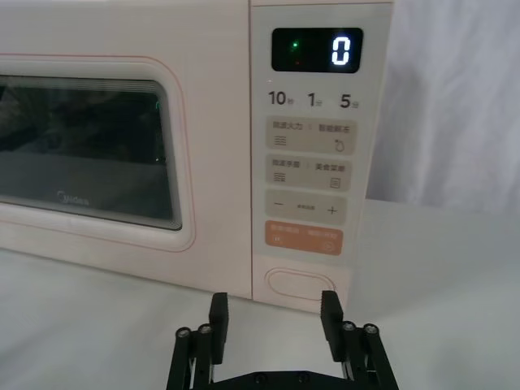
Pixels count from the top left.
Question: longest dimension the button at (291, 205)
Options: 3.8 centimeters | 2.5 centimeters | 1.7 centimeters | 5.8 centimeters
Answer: 5.8 centimeters

